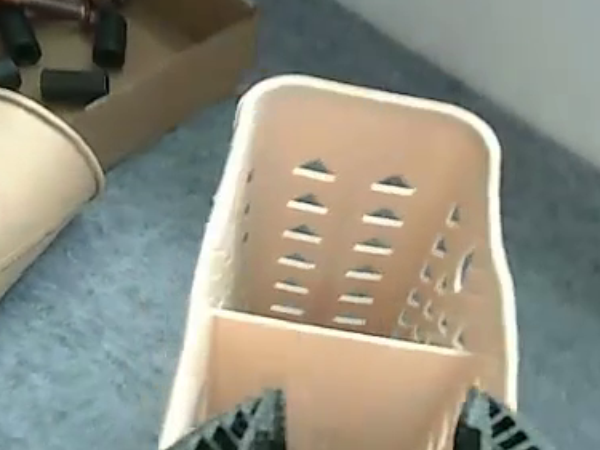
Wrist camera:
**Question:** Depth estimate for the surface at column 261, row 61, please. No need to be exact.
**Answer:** 466 mm

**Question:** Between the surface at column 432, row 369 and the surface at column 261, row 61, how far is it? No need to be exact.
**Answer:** 306 mm

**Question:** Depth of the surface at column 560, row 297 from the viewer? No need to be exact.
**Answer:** 379 mm

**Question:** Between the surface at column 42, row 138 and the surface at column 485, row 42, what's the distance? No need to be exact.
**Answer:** 279 mm

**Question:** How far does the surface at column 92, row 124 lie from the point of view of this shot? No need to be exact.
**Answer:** 356 mm

